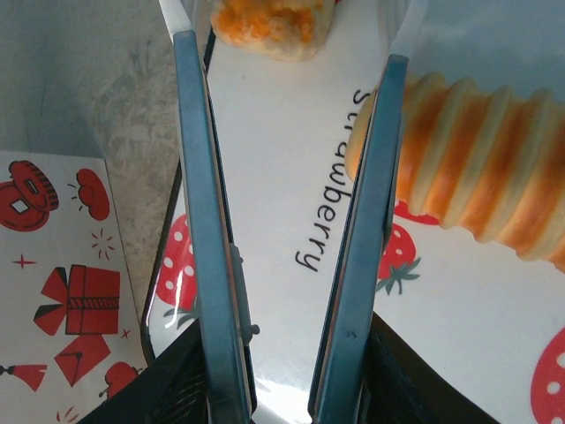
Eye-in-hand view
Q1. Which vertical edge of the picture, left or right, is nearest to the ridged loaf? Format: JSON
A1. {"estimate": "right"}

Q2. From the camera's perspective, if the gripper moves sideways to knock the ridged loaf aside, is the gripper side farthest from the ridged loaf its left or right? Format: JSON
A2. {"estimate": "left"}

